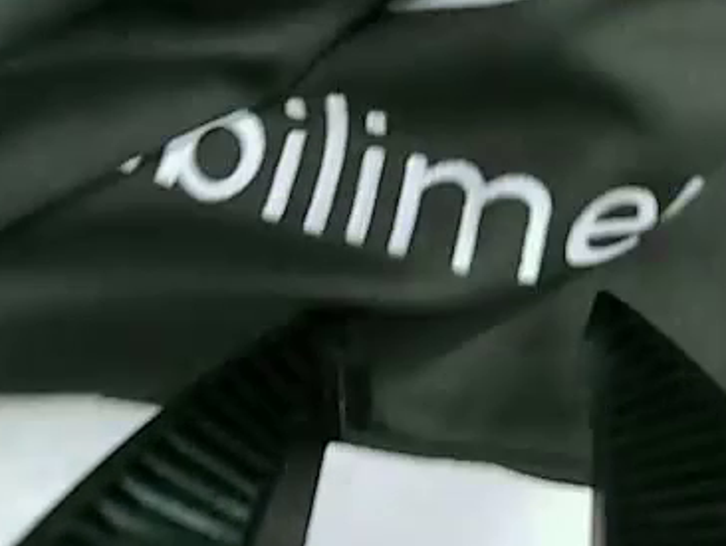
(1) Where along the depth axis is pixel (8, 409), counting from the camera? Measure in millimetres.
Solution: It's roughly 164 millimetres from the lens.
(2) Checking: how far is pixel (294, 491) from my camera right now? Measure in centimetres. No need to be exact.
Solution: Close to 11 centimetres.
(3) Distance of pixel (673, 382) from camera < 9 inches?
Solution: Yes
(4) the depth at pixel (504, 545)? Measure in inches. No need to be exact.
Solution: About 7 inches from the camera.
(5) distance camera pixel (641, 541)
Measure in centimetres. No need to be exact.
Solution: Looks like 9 centimetres.
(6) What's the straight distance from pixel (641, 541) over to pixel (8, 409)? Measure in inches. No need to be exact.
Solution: That's roughly 5 inches.
